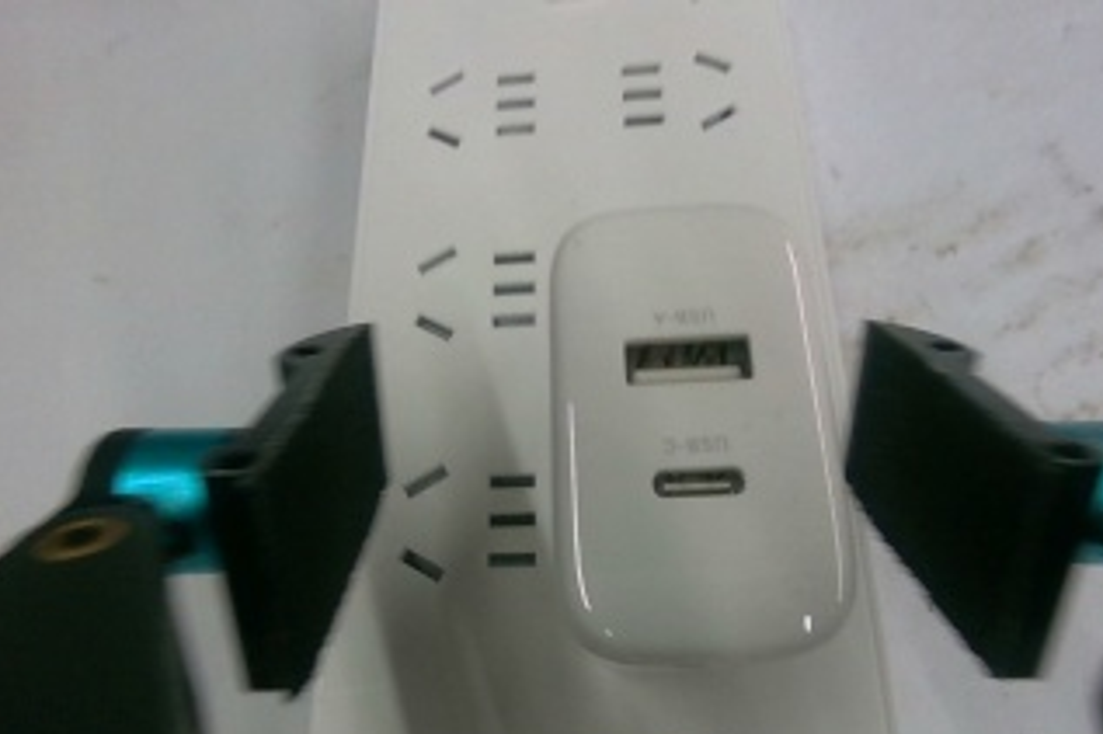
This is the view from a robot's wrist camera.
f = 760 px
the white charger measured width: 4.3 cm
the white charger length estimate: 7.8 cm
